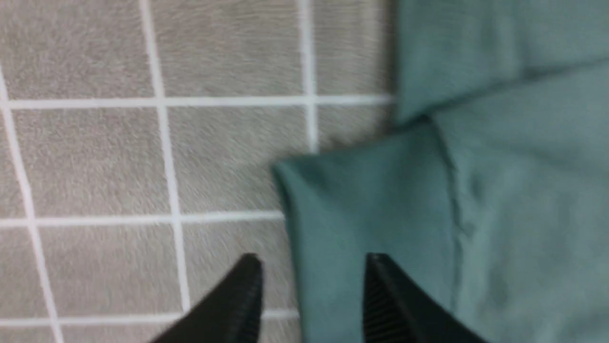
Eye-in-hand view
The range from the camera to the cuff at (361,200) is sixteen centimetres.
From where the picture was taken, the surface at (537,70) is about fourteen centimetres away.
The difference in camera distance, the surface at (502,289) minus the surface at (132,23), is four centimetres.
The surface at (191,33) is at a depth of thirteen centimetres.
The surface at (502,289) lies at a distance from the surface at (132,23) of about seventeen centimetres.
